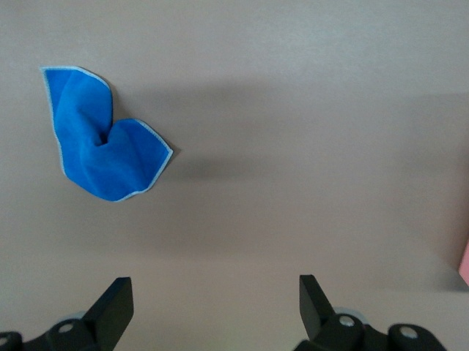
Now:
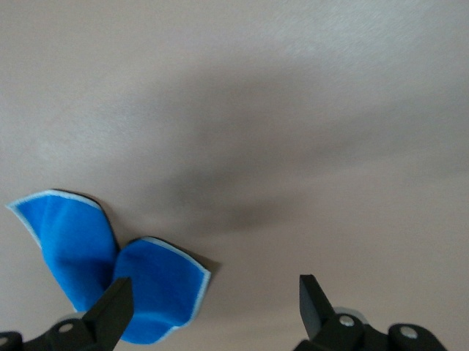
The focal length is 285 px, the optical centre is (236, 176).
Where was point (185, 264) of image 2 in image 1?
[157, 143]
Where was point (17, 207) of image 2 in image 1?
[46, 71]
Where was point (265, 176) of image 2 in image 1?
[225, 95]
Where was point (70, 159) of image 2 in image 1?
[99, 48]
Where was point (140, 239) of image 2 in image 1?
[131, 119]
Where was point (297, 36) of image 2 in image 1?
[264, 15]
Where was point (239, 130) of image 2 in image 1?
[218, 61]
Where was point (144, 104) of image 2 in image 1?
[164, 26]
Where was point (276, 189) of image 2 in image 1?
[230, 105]
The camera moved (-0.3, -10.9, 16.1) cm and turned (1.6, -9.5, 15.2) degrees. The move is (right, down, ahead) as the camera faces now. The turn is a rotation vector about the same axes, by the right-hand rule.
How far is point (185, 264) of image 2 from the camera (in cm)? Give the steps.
Same point in image 1: (157, 143)
Lens distortion: small
Without the rotation = (157, 143) rotated by (-1.6, 9.5, -15.2) degrees = (201, 167)
Disparity in y = 167 - 264 = -97 px
Pixels from centre = 167 - 176 = -9 px
Depth = (focal length × move down - pixels from centre × move ahead) / disparity = (285 × (-10.9) - (-9) × 16.1) / (-97) = (-3106.5 - (-144.9)) / (-97) = -2961.6 / (-97) = 30.5 cm
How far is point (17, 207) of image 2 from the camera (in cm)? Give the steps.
Same point in image 1: (46, 71)
Lens distortion: small
Without the rotation = (46, 71) rotated by (-1.6, 9.5, -15.2) degrees = (92, 131)
Disparity in y = 131 - 207 = -76 px
Pixels from centre = 131 - 176 = -45 px
Depth = (focal length × move down - pixels from centre × move ahead) / disparity = (285 × (-10.9) - (-45) × 16.1) / (-76) = (-3106.5 - (-724.5)) / (-76) = -2382 / (-76) = 31.3 cm
